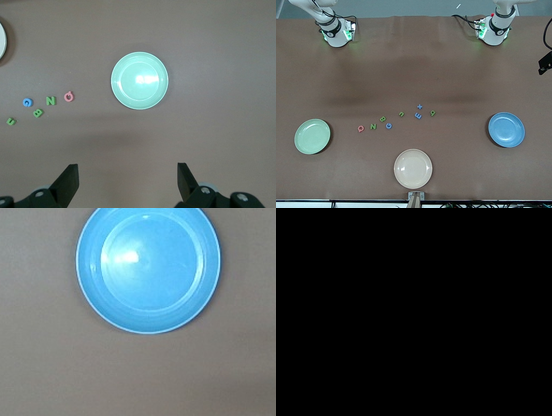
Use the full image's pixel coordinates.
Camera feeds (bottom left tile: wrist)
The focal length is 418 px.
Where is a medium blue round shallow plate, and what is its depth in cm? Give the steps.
Position in the image: (148, 261)
Endpoints: (75, 260), (220, 260)
Apparent size = 220 - 75 = 145 px
True size: about 20.2 cm
Depth = focal length * true size / apparent size = 418 * 20.2 / 145 = 58.2 cm
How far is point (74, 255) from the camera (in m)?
0.598
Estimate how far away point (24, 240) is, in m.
0.598
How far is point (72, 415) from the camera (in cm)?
62.4
